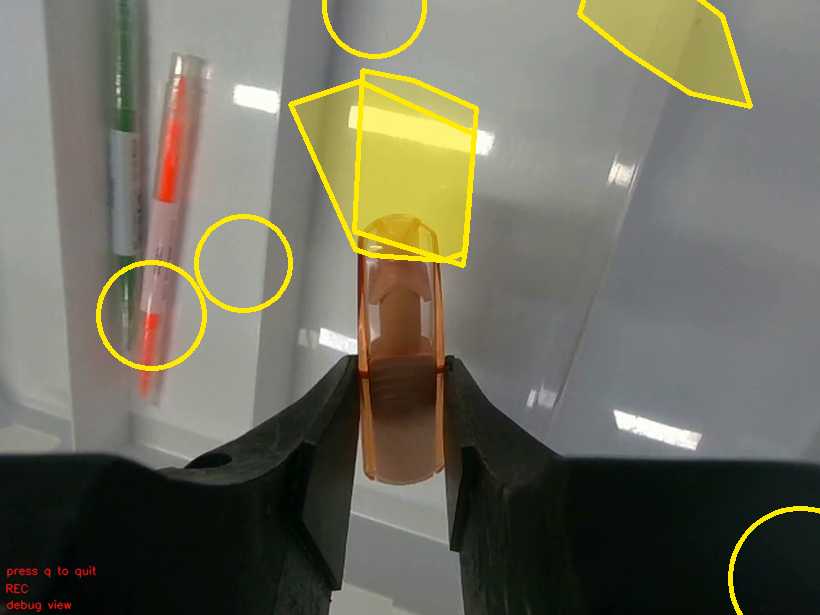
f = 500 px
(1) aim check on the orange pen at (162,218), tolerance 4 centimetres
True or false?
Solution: False
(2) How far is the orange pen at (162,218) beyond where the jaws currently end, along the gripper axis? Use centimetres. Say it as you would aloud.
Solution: Seven centimetres
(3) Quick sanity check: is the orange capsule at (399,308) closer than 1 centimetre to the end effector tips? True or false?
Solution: False
